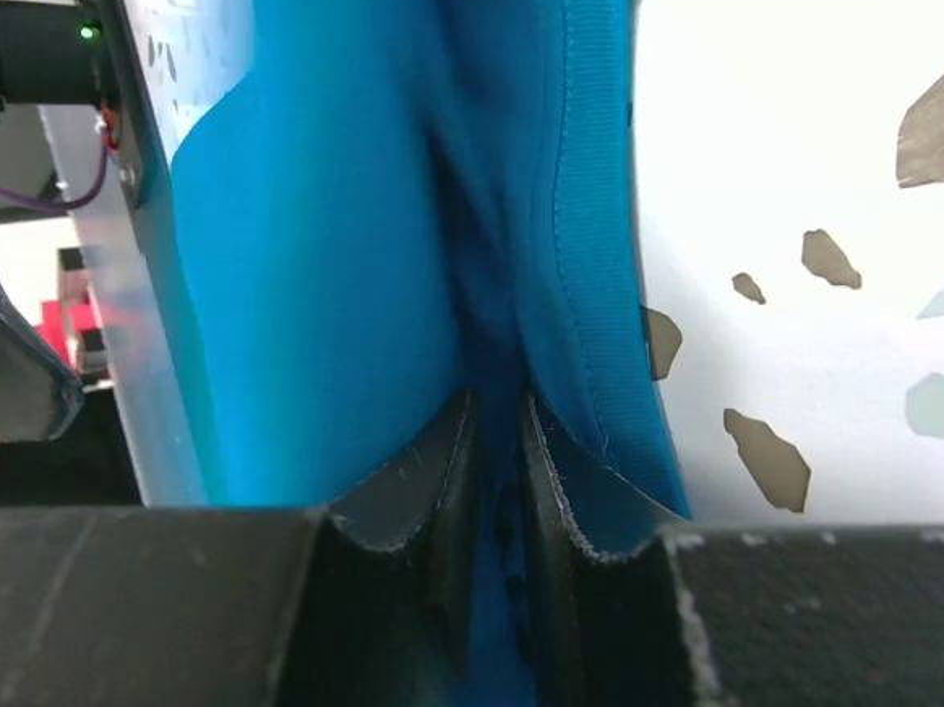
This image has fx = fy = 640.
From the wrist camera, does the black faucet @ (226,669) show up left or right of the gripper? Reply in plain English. The camera can't see the black faucet from here.
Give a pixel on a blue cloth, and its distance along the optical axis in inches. (377,219), 5 inches
